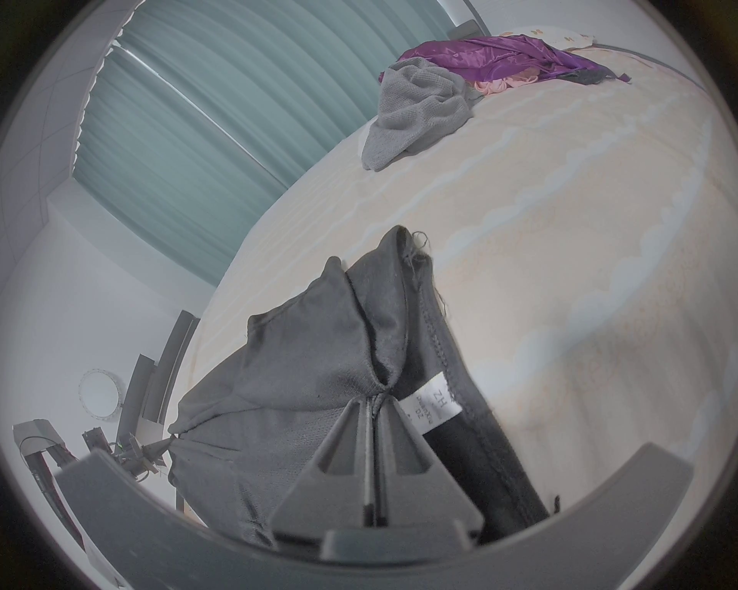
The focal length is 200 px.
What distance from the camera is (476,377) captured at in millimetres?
77

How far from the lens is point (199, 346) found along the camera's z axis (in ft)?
1.577

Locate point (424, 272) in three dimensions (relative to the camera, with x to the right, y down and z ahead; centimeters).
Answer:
(3.4, -1.4, 11.9)

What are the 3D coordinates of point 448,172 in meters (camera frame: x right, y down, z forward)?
(0.076, -0.117, 0.164)

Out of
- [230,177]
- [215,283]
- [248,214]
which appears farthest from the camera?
[215,283]

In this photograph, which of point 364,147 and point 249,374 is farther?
point 364,147

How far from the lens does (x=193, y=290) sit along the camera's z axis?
6.622ft

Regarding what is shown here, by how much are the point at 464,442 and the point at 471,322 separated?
0.179ft

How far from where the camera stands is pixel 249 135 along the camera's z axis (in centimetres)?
106.1

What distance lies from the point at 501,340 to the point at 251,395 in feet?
0.620

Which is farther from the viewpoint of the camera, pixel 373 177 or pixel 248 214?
pixel 248 214

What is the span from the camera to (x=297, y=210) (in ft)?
1.601

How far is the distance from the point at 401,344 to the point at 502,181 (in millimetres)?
139

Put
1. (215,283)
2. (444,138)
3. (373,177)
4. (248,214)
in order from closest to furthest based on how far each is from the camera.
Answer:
(444,138) < (373,177) < (248,214) < (215,283)

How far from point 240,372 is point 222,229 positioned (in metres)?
2.041

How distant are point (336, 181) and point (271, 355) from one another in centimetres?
38.2

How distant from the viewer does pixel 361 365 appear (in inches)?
3.80

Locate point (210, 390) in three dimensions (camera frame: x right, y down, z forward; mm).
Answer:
(-226, 135, 219)

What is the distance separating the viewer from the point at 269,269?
352mm

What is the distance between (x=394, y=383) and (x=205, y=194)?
6.972ft

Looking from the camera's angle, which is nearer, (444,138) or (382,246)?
(382,246)

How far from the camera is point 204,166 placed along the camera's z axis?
1149 mm

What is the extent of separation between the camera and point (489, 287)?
9.3cm
